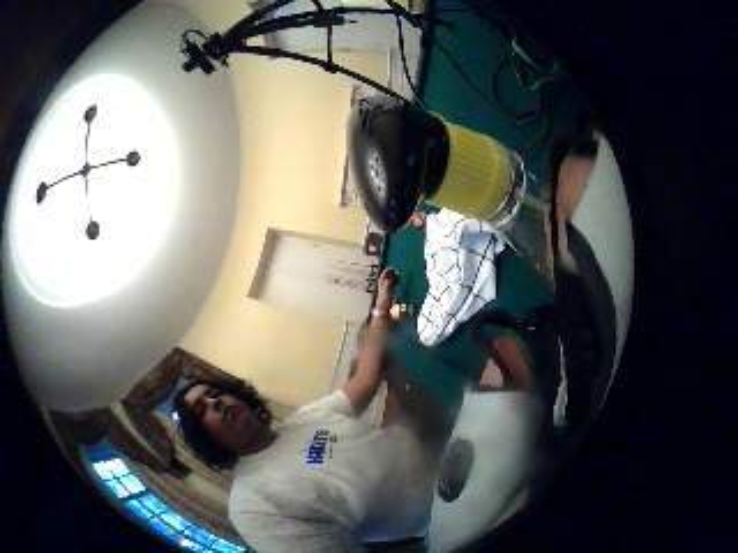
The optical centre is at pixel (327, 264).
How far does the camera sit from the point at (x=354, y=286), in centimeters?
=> Roughly 314.3 centimeters from the viewpoint.
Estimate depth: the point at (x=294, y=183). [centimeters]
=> Estimated at 311.7 centimeters.
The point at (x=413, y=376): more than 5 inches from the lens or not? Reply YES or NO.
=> YES
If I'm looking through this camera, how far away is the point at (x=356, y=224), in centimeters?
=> The camera is 303.5 centimeters from the point at (x=356, y=224).
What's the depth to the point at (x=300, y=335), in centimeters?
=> 280.0 centimeters from the camera.
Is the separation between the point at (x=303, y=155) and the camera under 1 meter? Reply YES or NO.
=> NO
